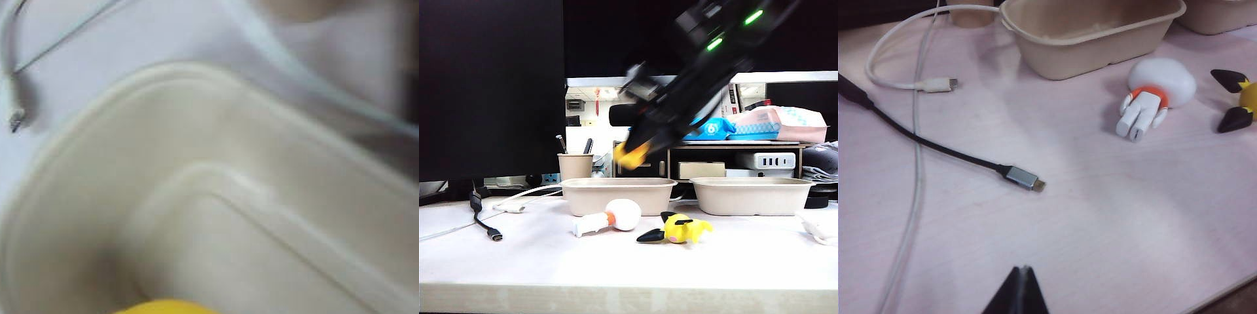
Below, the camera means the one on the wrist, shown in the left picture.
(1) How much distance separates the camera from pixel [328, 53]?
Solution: 0.240 m
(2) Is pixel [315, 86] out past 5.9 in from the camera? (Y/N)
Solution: Y
